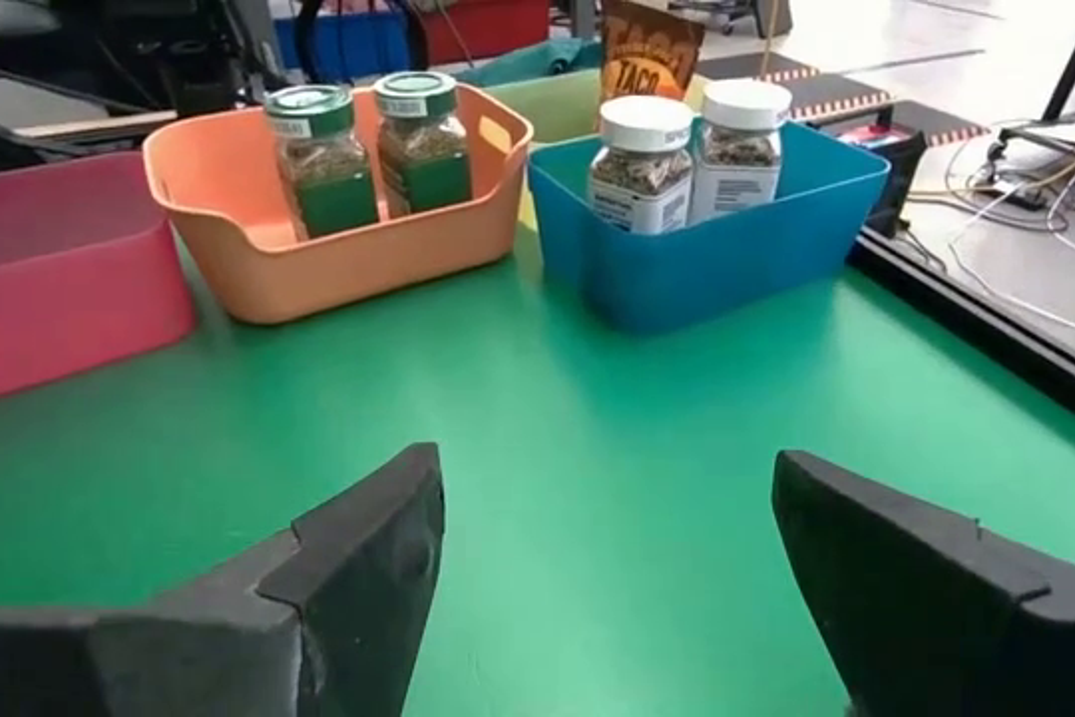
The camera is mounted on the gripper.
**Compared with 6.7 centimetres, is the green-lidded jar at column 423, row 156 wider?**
no

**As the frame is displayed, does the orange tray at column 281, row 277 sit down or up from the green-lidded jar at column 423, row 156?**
down

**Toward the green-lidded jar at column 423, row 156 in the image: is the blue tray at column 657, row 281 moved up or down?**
up

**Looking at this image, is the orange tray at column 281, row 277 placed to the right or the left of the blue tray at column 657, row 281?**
left

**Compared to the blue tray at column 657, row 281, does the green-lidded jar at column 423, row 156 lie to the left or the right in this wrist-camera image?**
left

